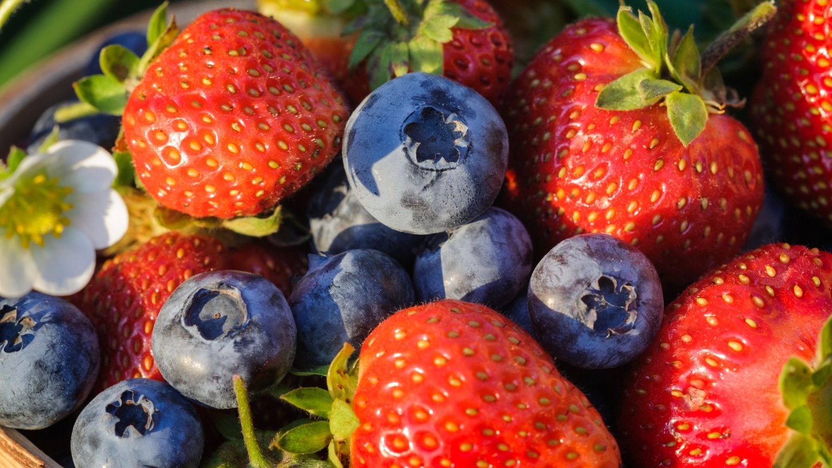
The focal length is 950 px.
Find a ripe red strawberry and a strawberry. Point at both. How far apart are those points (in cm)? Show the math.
Ripe red strawberry: at (631, 150), depth ≈ 9.7 cm
Strawberry: at (232, 117), depth ≈ 9.5 cm
Difference in the image plane ≈ 4.0 cm
Depth difference = 9.7 - 9.5 = 0.2 cm
Straight-line distance = √(difference in the image plane² + depth difference²) = √(4.0² + 0.2²) = 4.0 cm
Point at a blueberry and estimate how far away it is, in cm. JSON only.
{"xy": [424, 154], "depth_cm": 9.1}
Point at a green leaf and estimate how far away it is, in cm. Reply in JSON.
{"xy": [626, 92], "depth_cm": 9.8}
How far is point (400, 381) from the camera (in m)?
0.08
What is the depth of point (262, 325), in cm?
8.7
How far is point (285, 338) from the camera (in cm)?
8.8
